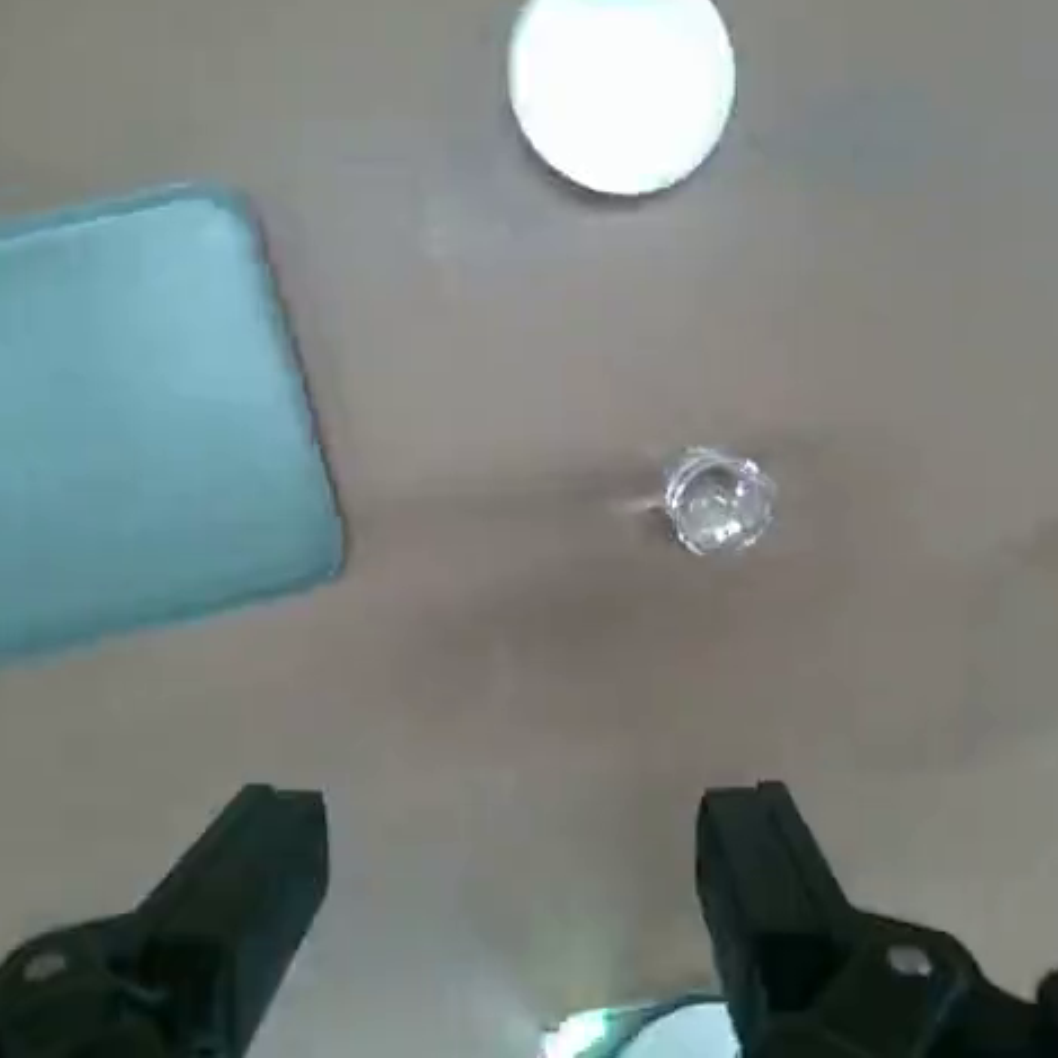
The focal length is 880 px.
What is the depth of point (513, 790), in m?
0.613
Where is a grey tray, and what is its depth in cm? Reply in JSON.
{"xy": [68, 429], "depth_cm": 52.2}
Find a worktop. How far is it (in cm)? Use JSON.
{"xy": [860, 271], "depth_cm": 55.0}
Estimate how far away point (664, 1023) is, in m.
0.663
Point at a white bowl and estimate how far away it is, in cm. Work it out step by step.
Location: (626, 77)
Endpoints: (508, 85), (734, 85)
Apparent size = 734 - 508 = 226 px
True size ≈ 12.3 cm
Depth = focal length × true size / apparent size = 880 × 12.3 / 226 = 47.9 cm
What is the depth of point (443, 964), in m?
0.641
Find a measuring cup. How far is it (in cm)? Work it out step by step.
Location: (716, 504)
Endpoints: (677, 462), (755, 540)
Apparent size = √((755 - 677)² + (540 - 462)²) = 110 px
True size ≈ 7.6 cm
Depth = focal length × true size / apparent size = 880 × 7.6 / 110 = 60.8 cm
